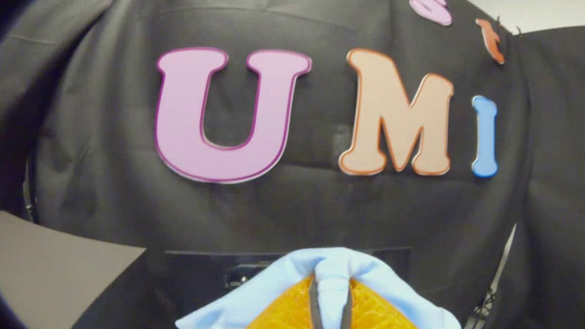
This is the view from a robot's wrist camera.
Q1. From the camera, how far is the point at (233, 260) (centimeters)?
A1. around 29.5 centimetres

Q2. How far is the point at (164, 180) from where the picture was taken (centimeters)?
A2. around 46.6 centimetres

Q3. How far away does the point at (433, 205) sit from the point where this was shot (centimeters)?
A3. around 56.9 centimetres

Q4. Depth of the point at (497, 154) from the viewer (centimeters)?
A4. around 64.1 centimetres

